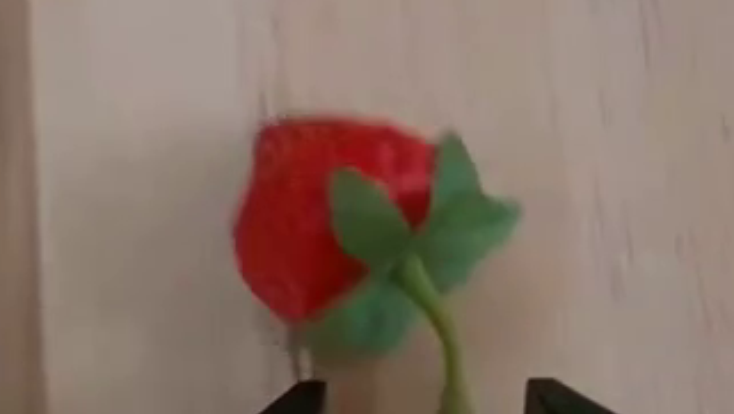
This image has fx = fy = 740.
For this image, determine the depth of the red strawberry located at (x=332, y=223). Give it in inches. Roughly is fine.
4 in.

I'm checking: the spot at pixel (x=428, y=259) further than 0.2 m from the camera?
Nope.

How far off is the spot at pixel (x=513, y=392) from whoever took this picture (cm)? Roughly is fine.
11 cm.

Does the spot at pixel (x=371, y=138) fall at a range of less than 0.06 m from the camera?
Nope.

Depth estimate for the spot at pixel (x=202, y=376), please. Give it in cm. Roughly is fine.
12 cm.

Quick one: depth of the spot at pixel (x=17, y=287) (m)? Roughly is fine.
0.12 m.

